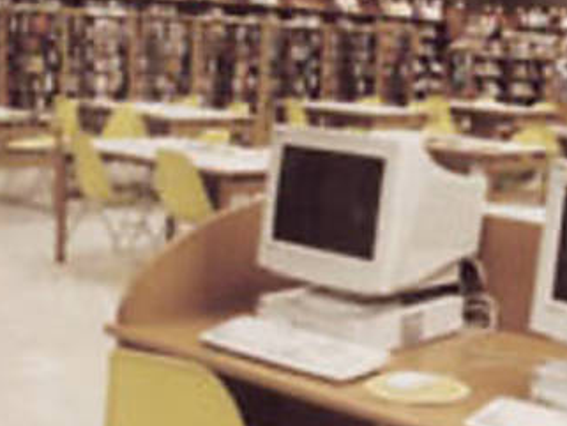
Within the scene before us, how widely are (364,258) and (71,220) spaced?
681cm

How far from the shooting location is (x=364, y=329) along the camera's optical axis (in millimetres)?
3201

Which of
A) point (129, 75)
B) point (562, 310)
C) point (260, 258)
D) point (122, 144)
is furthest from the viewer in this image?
point (129, 75)

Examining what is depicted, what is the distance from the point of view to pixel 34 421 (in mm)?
4890

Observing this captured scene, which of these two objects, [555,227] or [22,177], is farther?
[22,177]

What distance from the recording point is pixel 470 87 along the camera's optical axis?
18.1m

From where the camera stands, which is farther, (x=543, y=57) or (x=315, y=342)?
(x=543, y=57)

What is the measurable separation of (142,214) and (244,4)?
8261mm

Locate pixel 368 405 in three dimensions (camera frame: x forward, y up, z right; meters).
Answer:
(2.75, -0.40, 0.17)

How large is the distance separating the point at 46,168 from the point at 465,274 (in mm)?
9264

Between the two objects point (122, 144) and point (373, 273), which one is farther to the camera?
point (122, 144)

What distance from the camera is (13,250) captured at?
8.44m

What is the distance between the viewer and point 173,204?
7.47m

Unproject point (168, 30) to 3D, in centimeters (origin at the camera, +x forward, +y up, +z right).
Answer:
(1474, 195, -122)

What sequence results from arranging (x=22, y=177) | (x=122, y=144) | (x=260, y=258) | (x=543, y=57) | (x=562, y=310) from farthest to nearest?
(x=543, y=57), (x=22, y=177), (x=122, y=144), (x=260, y=258), (x=562, y=310)

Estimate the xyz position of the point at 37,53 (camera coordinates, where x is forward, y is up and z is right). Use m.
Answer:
(13.94, 1.59, -2.46)

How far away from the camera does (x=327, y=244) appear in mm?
3306

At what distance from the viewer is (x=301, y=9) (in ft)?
58.5

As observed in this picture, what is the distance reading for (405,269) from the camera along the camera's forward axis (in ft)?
10.5

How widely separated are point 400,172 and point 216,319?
0.67 meters

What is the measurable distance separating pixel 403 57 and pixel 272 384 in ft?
47.3

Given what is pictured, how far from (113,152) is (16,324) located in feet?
6.52

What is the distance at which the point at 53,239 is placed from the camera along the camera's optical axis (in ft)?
29.2
